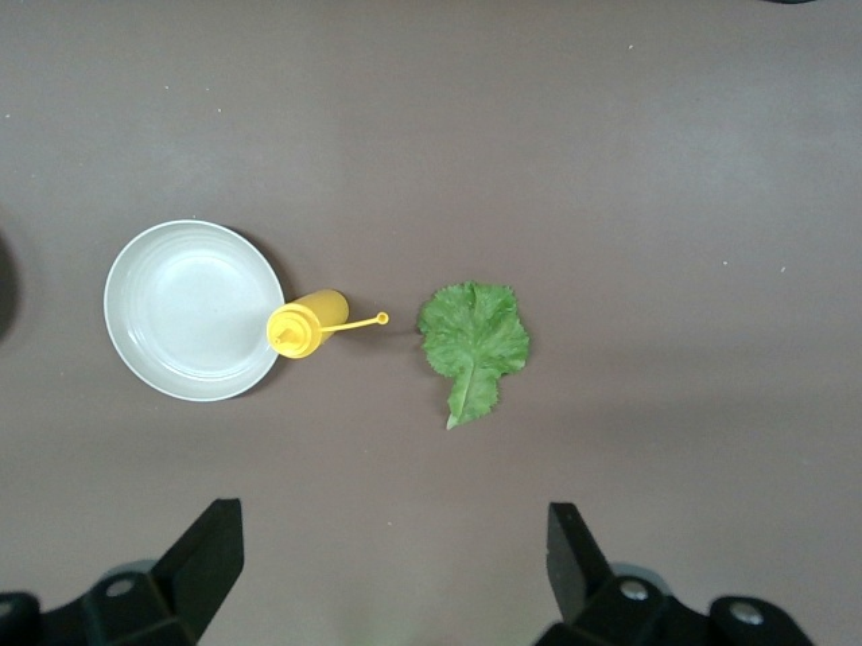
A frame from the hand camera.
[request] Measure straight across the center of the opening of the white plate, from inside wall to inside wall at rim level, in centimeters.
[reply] approximately 18 centimeters
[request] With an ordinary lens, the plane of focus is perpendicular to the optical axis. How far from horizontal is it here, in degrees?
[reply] approximately 10°
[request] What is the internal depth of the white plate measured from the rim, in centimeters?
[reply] approximately 2 centimeters
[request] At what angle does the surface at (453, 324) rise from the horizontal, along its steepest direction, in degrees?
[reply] approximately 7°
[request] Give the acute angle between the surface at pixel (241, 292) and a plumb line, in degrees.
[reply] approximately 86°
